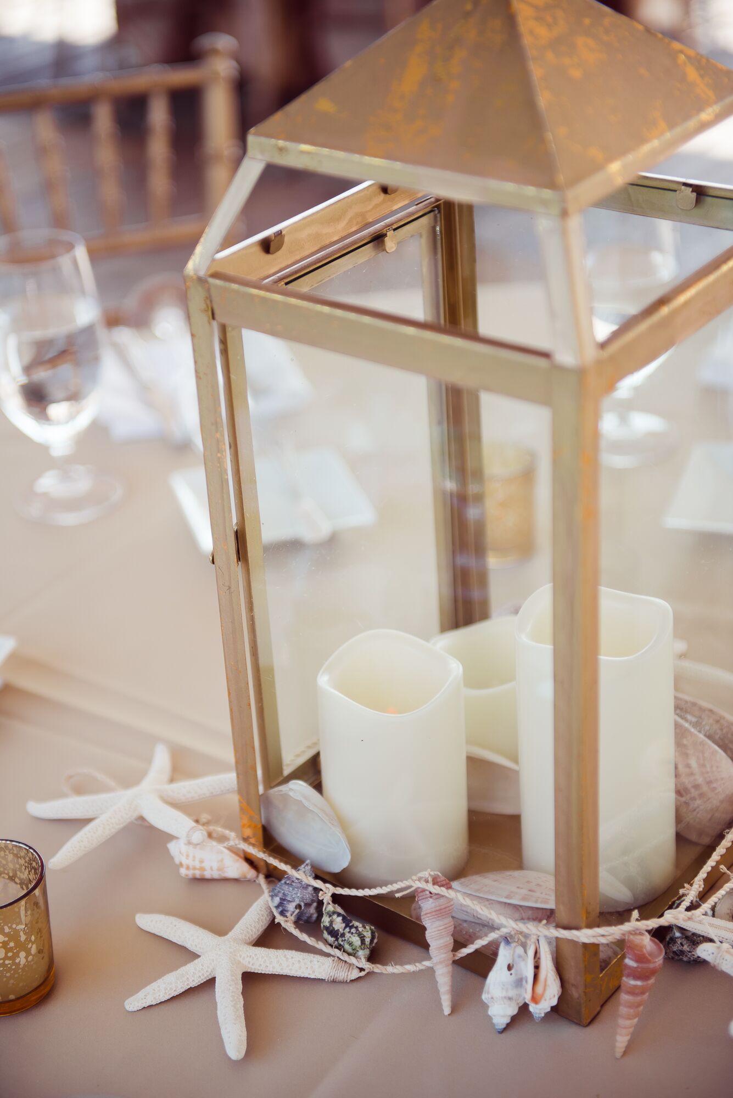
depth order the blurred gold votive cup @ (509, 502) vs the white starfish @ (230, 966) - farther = the blurred gold votive cup
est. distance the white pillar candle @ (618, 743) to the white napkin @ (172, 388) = 0.62 metres
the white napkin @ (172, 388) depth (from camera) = 1.20 metres
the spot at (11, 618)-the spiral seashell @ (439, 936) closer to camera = the spiral seashell @ (439, 936)
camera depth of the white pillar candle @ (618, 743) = 0.68 metres
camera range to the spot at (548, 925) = 0.68 metres
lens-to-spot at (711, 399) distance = 0.80 metres
